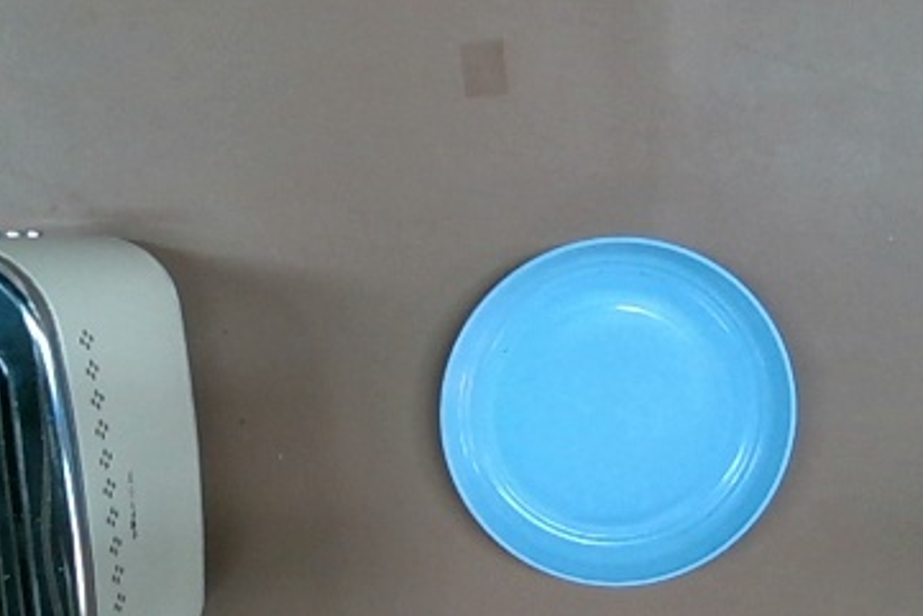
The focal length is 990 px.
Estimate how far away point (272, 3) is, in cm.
54.4
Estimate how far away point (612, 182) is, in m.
0.558
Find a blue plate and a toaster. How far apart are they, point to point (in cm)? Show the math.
Blue plate: pixel (617, 400), depth ≈ 57.0 cm
Toaster: pixel (8, 361), depth ≈ 39.1 cm
Gap in the image plane ≈ 26.6 cm
Depth gap = 57.0 - 39.1 = 17.9 cm
Straight-line distance = √(gap in the image plane² + depth gap²) = √(26.6² + 17.9²) = 32.1 cm
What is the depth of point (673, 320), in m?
0.562
